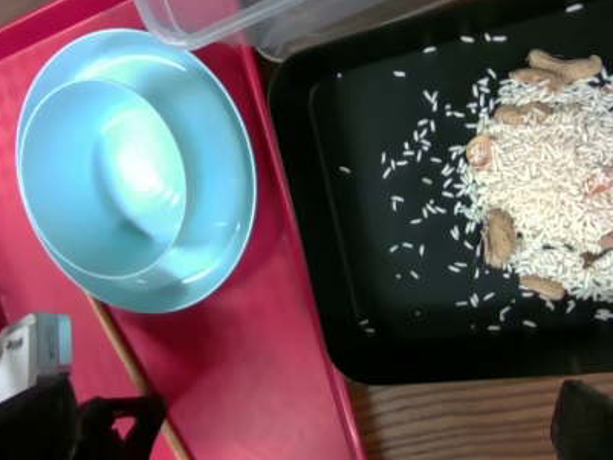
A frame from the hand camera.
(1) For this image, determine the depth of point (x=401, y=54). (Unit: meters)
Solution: 0.270 meters, roughly.
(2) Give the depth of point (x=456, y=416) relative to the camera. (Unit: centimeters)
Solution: Somewhere near 31.1 centimeters.
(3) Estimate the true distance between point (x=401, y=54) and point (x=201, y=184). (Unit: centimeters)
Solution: Straight line: 13.4 centimeters.
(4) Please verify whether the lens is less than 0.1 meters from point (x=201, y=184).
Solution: No.
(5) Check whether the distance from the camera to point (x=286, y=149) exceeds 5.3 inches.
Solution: Yes.
